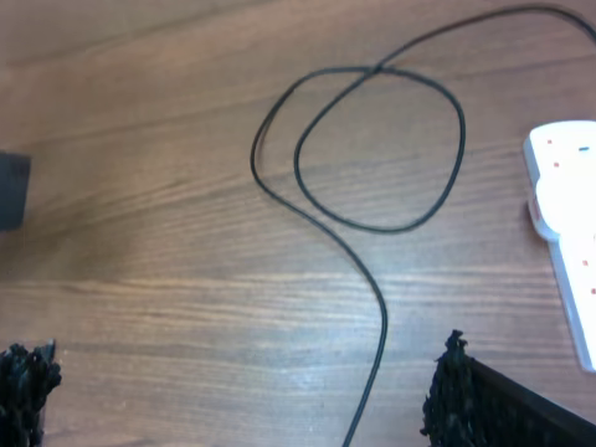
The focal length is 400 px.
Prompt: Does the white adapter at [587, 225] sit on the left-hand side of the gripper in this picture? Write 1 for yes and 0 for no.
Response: 0

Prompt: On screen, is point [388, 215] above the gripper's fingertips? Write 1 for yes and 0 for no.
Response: 1

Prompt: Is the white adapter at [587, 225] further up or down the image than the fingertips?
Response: up

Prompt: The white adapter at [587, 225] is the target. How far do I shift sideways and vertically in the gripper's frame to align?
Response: 256 mm to the right, 54 mm down

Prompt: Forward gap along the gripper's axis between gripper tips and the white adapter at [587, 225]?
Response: 198 mm

